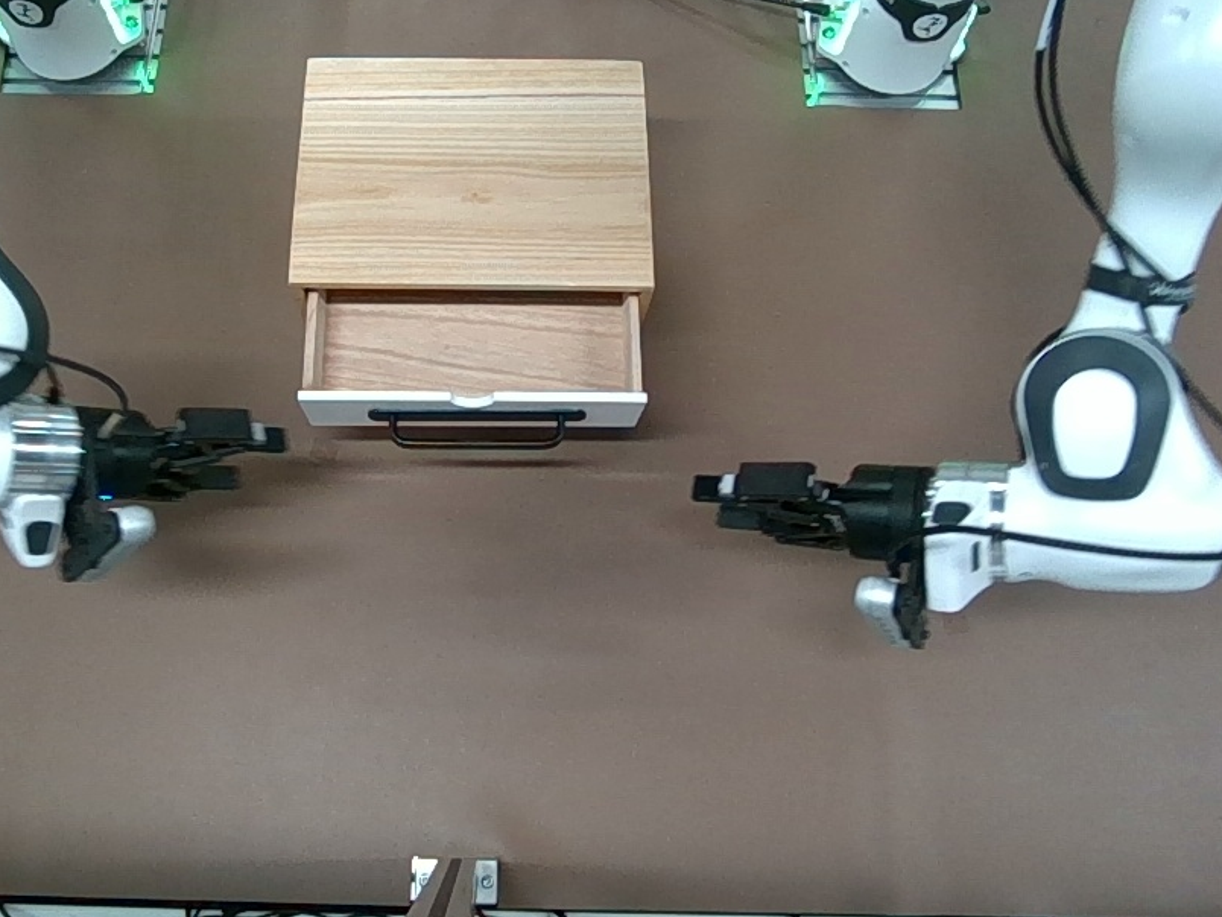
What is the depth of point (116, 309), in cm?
116.6
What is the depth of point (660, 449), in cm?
111.1
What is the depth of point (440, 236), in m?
0.954
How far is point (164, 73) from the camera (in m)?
1.274
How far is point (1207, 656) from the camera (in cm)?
103.3
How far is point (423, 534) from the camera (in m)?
1.080
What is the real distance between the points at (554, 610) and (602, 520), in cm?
11.2
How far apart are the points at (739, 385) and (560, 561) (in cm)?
29.3
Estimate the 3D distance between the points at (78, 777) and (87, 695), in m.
0.080
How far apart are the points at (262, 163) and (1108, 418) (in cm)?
95.4
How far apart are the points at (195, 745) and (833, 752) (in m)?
0.648
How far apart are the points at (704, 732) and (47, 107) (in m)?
1.085
